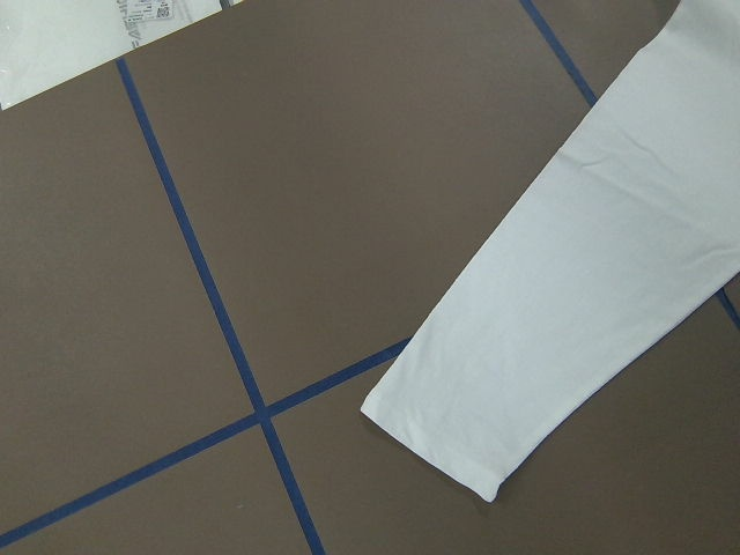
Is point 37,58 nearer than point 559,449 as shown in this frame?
No

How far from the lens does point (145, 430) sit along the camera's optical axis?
1.533 feet

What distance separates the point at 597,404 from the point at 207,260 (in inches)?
14.37

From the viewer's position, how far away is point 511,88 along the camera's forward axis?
0.521 meters

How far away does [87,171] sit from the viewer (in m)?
0.532

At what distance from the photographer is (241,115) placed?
0.535 metres

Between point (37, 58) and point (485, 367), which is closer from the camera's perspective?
point (485, 367)

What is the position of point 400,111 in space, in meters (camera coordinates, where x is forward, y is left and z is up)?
(0.524, -0.029, 0.165)

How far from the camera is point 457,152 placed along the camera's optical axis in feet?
1.671

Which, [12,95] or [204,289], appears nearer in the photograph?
[204,289]

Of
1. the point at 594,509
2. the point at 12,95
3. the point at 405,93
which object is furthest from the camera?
the point at 12,95

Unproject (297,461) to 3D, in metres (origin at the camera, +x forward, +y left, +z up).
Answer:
(0.453, 0.061, -0.153)

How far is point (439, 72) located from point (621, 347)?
309 millimetres

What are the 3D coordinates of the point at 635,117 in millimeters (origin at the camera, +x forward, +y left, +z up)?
(504, -249, 153)

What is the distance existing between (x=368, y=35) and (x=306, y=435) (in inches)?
15.55

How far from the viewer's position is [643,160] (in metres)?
0.493

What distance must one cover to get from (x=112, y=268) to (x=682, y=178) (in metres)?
0.532

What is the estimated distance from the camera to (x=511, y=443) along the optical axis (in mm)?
444

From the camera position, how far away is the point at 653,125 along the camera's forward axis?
0.501 meters

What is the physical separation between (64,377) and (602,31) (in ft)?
1.990

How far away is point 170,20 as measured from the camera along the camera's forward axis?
0.686 meters

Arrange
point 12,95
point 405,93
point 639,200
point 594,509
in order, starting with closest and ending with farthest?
point 594,509
point 639,200
point 405,93
point 12,95

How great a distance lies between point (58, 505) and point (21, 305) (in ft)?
0.607
